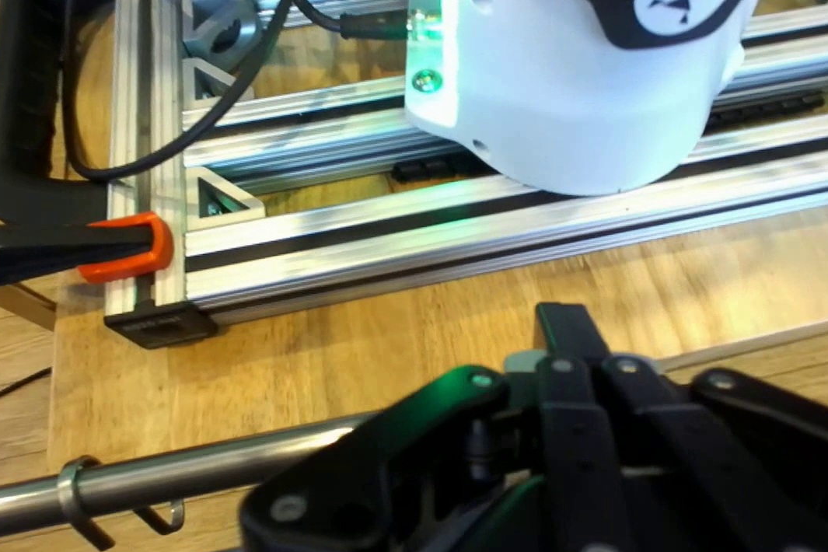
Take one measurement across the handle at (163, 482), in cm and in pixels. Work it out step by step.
Actual size ≈ 1.6 cm
Edges: (159, 455), (167, 502)
Apparent size = √((167 - 159)² + (502 - 455)²) = 48 px
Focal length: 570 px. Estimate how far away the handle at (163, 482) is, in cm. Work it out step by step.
Depth = focal length × actual size / apparent size = 570 × 1.6 / 48 = 19.0 cm
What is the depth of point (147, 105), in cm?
31.2
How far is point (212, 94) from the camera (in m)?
0.335
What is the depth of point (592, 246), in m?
0.309
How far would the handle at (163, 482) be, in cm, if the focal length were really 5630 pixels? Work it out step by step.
Depth = focal length × actual size / apparent size = 5630 × 1.6 / 48 = 187.7 cm
